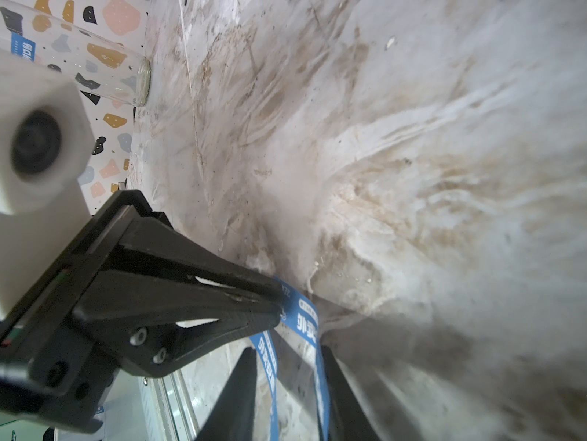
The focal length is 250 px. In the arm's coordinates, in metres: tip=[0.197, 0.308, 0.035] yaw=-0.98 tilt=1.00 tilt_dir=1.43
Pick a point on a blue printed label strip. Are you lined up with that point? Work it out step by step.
Blue printed label strip: at (299, 314)
Going straight down, the gripper lands at: (323, 347)
Error right in the picture ≈ -0.012 m
Error up in the picture ≈ 0.011 m
Picture right, in the arm's axes = (cos(yaw), sin(yaw)) = (cos(-0.98), sin(-0.98)) = (0.557, -0.830)
Picture up, in the arm's axes = (-sin(yaw), cos(yaw)) = (0.830, 0.557)
Move = error right × picture right + error up × picture up = -0.012 × (0.557, -0.830) + 0.011 × (0.830, 0.557) = (0.002, 0.016) m
New position = tip + move = (0.197, 0.308) + (0.002, 0.016) = (0.199, 0.324) m
Length of the move = √(0.002² + 0.016²) = 0.016 m
Lined up (within 0.02 m)? 0.016 < 0.02, so yes
